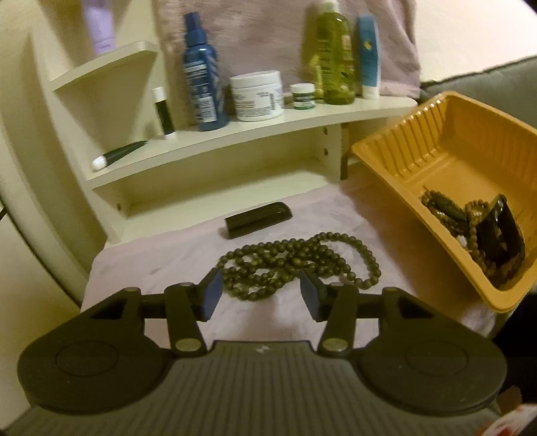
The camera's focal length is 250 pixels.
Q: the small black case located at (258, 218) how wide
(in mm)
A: That'd be about 23 mm.
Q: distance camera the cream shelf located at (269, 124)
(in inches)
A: About 10.7 in from the camera.
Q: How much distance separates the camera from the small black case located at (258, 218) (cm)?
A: It's about 26.7 cm away.
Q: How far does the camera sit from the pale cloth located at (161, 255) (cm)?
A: Maybe 25.8 cm.
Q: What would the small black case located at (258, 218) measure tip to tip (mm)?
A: around 72 mm
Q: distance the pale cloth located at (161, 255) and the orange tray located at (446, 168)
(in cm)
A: Roughly 37.6 cm.
